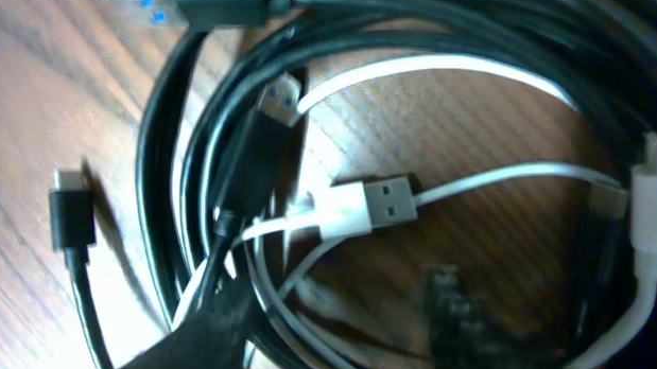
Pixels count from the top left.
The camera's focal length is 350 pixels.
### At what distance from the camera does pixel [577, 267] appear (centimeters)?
Roughly 9.4 cm

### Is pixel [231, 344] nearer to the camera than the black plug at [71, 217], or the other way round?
Pixel [231, 344]

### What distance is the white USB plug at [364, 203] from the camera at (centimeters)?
Roughly 9.7 cm

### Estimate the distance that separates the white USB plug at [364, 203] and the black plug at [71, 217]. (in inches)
Roughly 4.0 in

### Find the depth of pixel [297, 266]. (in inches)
Roughly 4.4 in

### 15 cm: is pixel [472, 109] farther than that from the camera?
No

